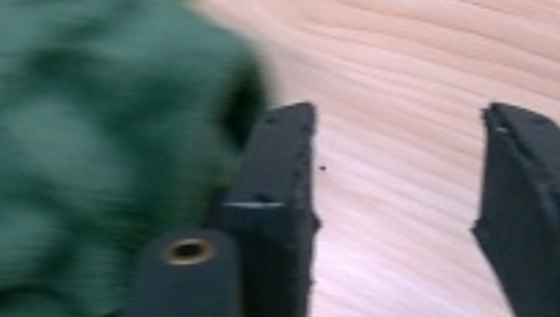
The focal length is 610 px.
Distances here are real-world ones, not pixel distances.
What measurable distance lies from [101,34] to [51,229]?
53mm

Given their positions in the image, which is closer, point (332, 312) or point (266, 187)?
point (266, 187)

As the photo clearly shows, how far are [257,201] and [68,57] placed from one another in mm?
113

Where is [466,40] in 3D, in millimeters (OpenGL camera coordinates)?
(64, 40, -198)

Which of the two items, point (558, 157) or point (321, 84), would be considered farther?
point (321, 84)

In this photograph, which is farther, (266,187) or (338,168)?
(338,168)

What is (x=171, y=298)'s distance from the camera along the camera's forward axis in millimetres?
63

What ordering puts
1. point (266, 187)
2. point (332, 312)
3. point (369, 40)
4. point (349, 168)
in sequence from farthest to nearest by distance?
point (369, 40) → point (349, 168) → point (332, 312) → point (266, 187)

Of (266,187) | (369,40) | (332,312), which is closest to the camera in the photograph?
(266,187)

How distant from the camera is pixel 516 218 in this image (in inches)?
3.22

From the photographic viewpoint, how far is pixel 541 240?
0.074 metres

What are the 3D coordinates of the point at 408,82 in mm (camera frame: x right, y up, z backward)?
(42, 25, -194)

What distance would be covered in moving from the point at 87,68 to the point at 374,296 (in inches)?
3.84

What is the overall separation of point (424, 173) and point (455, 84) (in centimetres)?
3.4

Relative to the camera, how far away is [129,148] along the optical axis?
164mm

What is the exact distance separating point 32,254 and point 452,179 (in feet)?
0.371

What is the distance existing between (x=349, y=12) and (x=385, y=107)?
0.045m

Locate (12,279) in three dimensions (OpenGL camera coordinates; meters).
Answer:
(-0.064, -0.029, -0.157)

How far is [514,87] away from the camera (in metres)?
0.184

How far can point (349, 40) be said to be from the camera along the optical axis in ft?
0.687

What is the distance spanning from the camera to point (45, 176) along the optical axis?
16.1 cm

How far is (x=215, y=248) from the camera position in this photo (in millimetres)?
71

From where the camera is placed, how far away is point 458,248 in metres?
0.162
